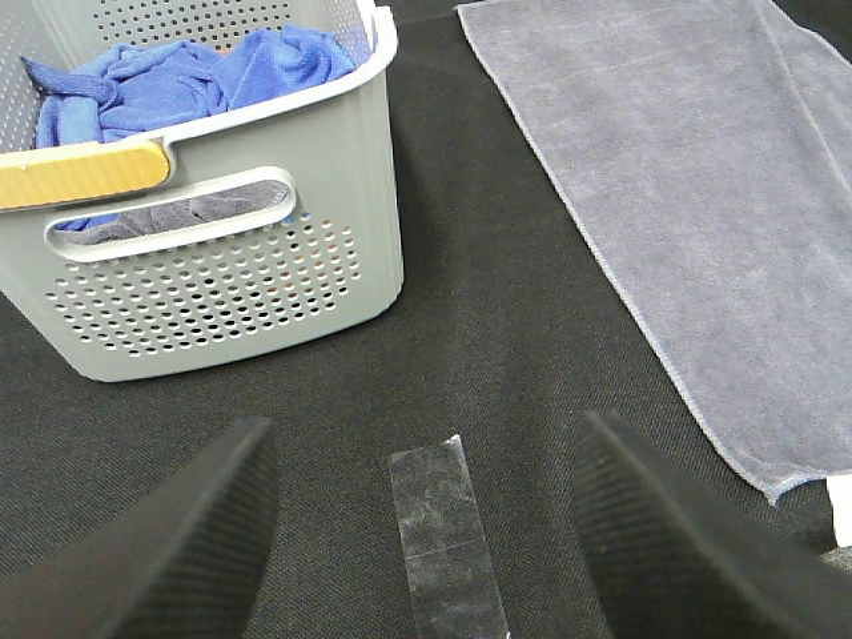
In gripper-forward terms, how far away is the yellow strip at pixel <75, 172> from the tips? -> The yellow strip at pixel <75, 172> lies ahead of the gripper tips, along the gripper axis, by 0.190 m.
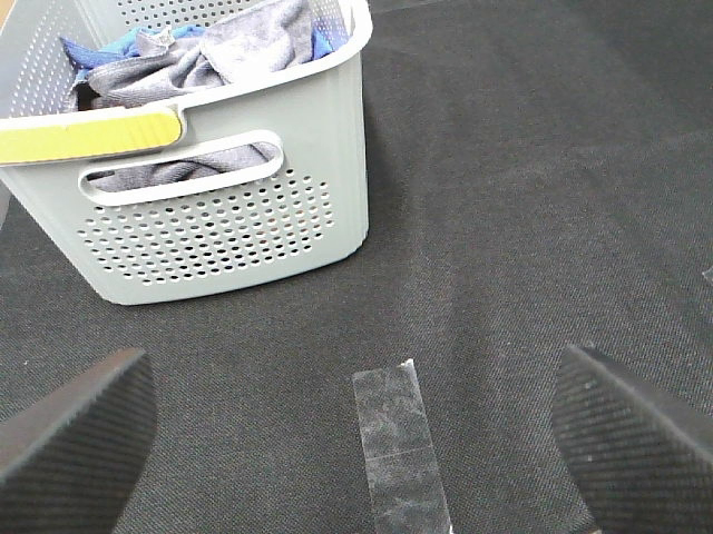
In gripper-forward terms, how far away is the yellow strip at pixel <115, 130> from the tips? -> The yellow strip at pixel <115, 130> lies ahead of the gripper tips, along the gripper axis, by 0.198 m.
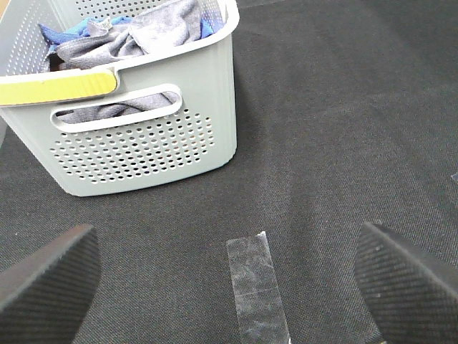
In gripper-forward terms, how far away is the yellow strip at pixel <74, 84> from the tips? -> The yellow strip at pixel <74, 84> lies ahead of the gripper tips, along the gripper axis, by 0.198 m.
